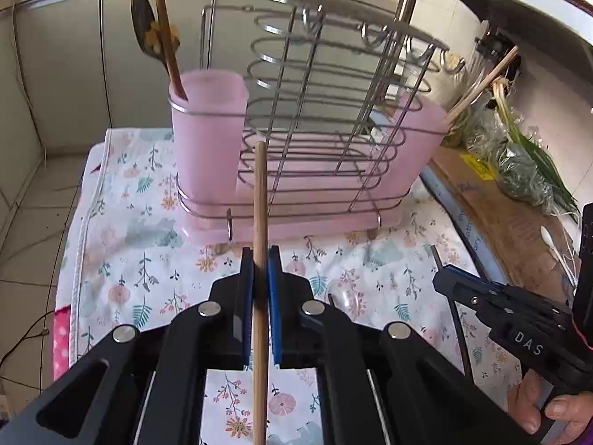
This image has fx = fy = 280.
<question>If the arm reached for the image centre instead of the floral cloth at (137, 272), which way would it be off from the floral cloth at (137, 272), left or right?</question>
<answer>Right</answer>
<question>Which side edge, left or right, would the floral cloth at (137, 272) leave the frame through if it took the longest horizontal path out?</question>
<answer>Right</answer>
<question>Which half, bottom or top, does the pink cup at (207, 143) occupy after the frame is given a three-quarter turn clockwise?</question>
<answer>Bottom</answer>
